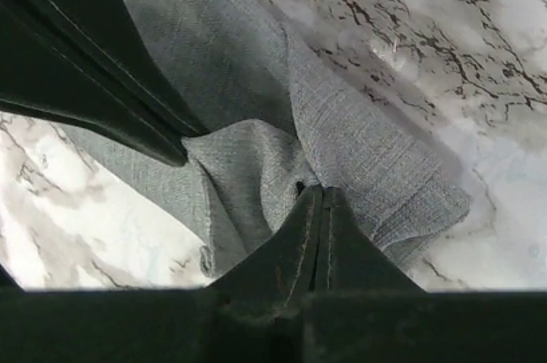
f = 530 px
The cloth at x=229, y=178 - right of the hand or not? No
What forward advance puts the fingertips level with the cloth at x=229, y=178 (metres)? Still 0.01 m.
